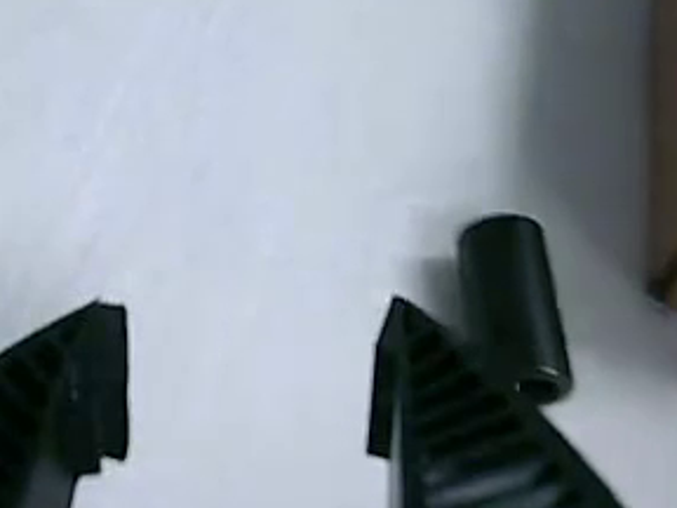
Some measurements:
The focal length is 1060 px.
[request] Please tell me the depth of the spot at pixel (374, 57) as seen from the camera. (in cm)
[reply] 26.3 centimetres.
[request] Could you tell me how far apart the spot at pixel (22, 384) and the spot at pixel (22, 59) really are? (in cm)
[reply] 14.3 centimetres.
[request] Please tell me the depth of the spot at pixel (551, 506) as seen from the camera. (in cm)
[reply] 10.0 centimetres.
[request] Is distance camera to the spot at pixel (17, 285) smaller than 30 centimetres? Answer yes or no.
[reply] Yes.
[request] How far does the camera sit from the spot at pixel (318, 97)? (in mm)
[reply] 252 millimetres.
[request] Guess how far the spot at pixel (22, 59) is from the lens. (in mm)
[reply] 238 millimetres.
